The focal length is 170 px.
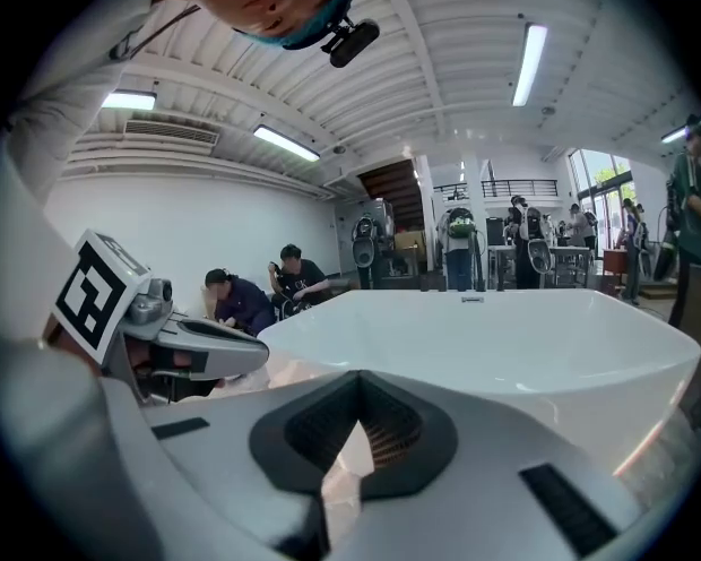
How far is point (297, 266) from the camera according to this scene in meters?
1.79

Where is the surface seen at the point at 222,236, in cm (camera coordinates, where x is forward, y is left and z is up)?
(245.8, 214.1, 73.7)

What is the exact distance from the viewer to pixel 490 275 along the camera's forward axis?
2.42 metres

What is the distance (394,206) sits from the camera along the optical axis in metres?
4.16

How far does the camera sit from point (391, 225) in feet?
12.06

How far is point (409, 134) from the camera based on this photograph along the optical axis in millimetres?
2380

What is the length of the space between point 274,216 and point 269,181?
0.71 metres

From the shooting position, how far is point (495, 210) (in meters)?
5.69

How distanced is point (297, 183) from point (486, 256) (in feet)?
12.83

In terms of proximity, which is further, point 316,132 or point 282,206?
point 282,206

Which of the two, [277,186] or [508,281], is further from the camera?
[277,186]

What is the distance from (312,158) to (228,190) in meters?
1.56

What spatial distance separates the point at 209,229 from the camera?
2275 millimetres

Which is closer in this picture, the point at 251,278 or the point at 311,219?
the point at 251,278

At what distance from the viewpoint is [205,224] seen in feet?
7.24

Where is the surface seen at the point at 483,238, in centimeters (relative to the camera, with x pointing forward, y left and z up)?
(233.4, -217.6, 71.9)

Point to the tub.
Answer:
(501,331)

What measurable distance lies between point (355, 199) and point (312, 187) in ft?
4.90
